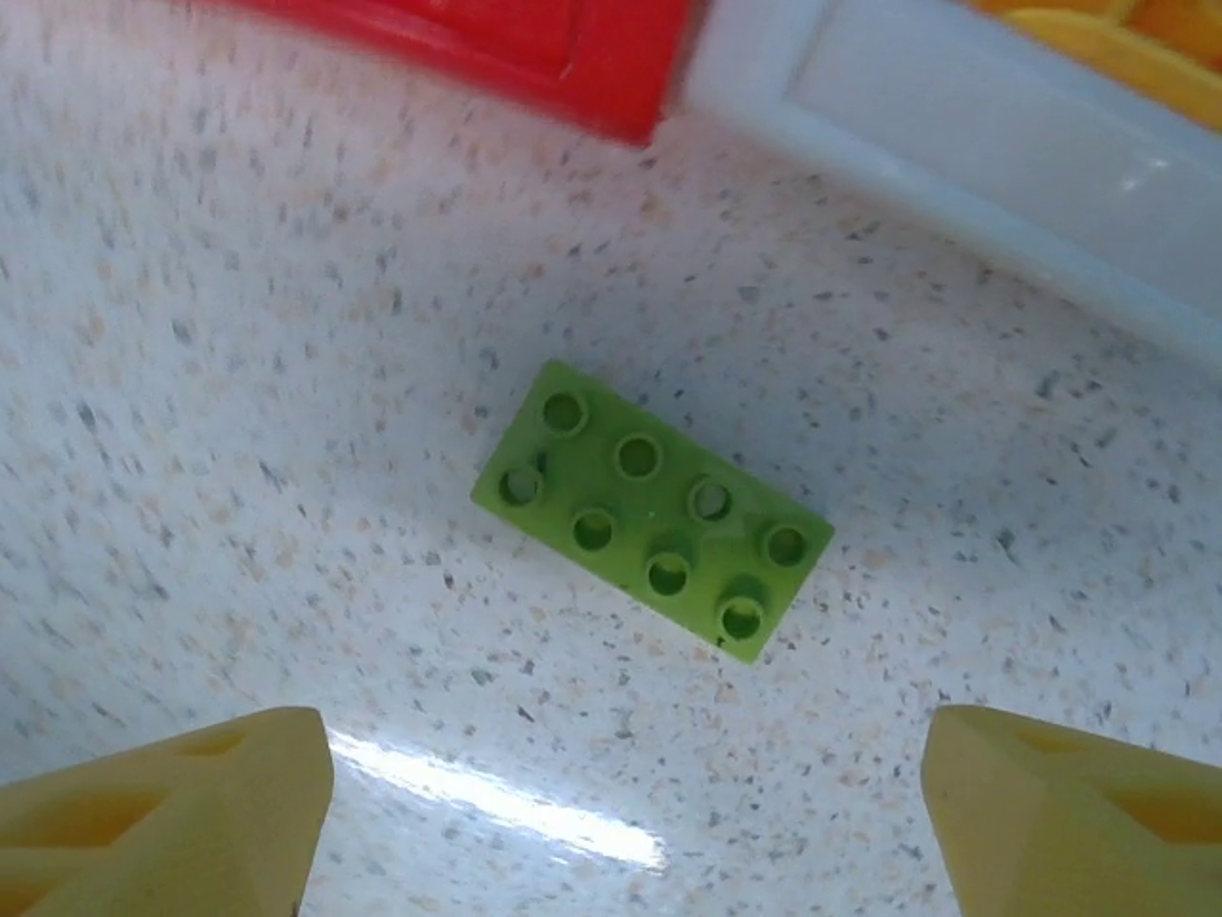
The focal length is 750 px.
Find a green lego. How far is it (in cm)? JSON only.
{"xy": [587, 472], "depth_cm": 14.2}
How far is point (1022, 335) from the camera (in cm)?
14.8
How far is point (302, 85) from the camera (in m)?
0.15
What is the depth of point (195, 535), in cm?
15.4
